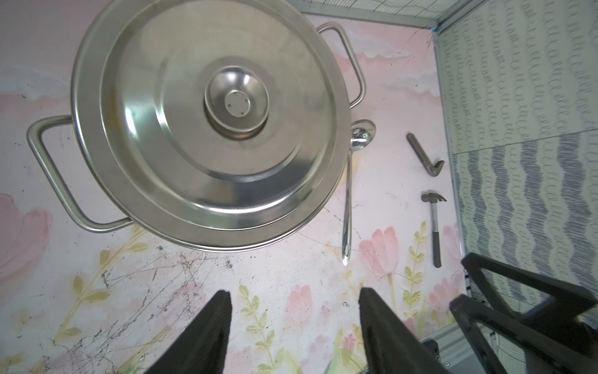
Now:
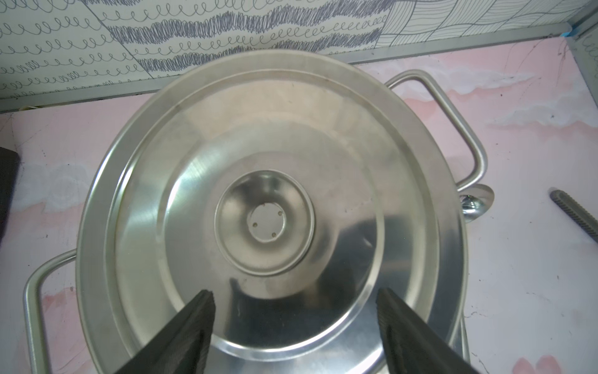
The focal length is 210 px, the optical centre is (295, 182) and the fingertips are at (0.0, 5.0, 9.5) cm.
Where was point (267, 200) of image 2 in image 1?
[238, 89]
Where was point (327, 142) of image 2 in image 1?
[278, 58]
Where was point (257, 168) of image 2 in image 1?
[233, 65]
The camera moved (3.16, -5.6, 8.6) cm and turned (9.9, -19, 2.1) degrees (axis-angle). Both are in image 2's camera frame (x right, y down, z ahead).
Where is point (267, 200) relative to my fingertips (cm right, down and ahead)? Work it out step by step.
In image 1: (238, 89)
Lens distortion: small, but non-square pixels can throw off triangulation
Depth ≈ 13.4 cm
Right of the camera = (x - centre x) * depth / focal length = (267 - 295) * 13.4 / 210 = -1.8 cm
Down from the camera = (y - centre y) * depth / focal length = (200 - 182) * 13.4 / 210 = 1.1 cm
Offset = (right, down, depth) - fingertips = (-1.8, 1.1, 13.4) - (0.0, 5.0, 9.5) = (-1.8, -3.9, 3.9) cm
Between the fingers? no
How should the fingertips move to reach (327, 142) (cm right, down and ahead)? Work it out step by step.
In image 1: (278, 58)
Lens distortion: small, but non-square pixels can throw off triangulation
Depth ≈ 14.4 cm
Right of the camera = (x - centre x) * depth / focal length = (327 - 295) * 14.4 / 210 = 2.2 cm
Down from the camera = (y - centre y) * depth / focal length = (142 - 182) * 14.4 / 210 = -2.7 cm
Offset = (right, down, depth) - fingertips = (2.2, -2.7, 14.4) - (0.0, 5.0, 9.5) = (2.2, -7.7, 4.9) cm
Between the fingers? no
